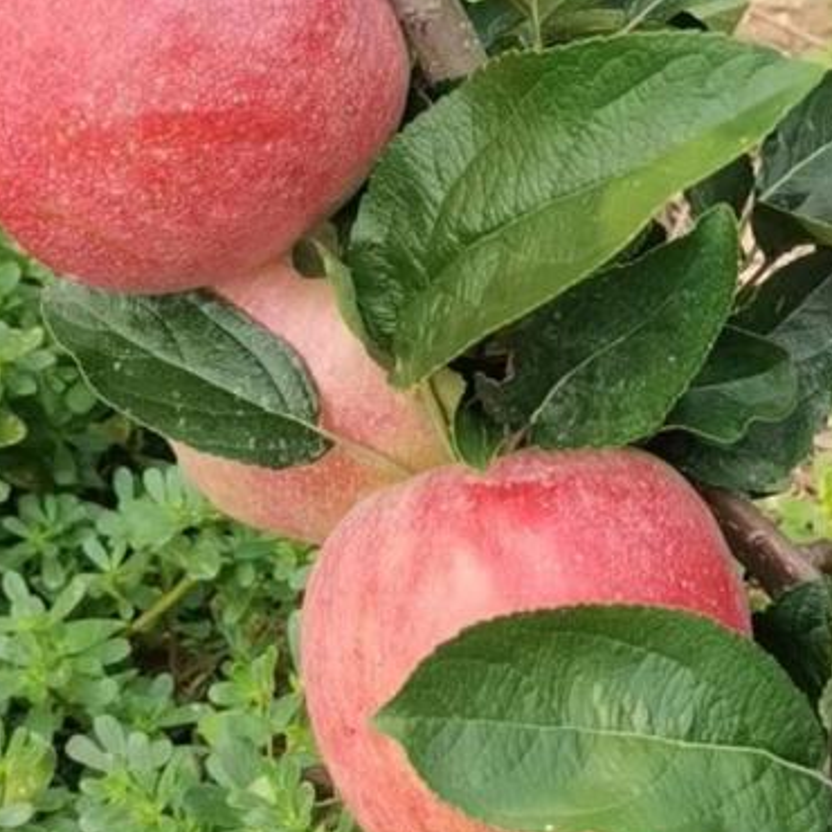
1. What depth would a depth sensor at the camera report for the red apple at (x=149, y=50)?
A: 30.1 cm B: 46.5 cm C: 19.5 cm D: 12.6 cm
B
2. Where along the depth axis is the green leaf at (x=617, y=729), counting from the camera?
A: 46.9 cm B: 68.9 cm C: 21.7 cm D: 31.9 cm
A
